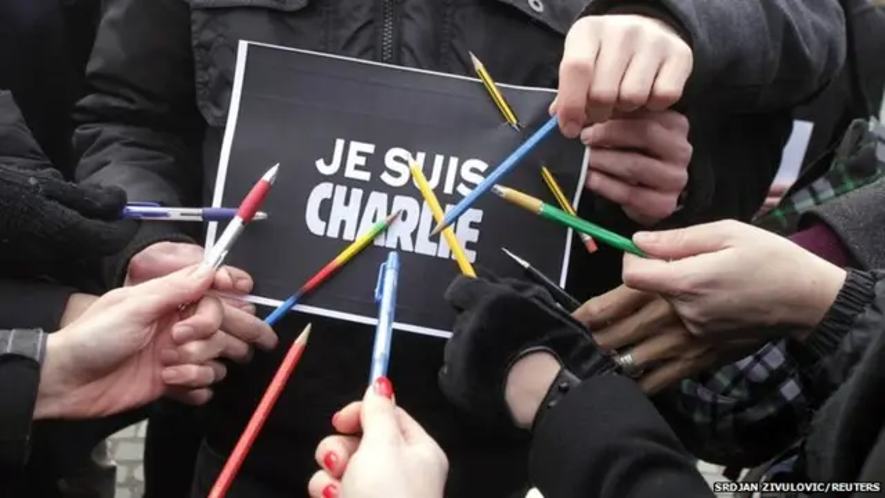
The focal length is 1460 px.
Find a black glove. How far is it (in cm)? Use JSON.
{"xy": [506, 342], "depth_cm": 103.8}
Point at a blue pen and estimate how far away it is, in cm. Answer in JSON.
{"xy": [180, 213], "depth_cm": 112.9}
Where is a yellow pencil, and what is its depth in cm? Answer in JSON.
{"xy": [439, 219], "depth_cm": 113.0}
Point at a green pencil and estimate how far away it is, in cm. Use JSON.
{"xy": [569, 220], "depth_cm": 111.1}
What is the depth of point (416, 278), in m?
1.153
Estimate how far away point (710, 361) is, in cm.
110.1
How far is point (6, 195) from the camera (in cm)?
111.0
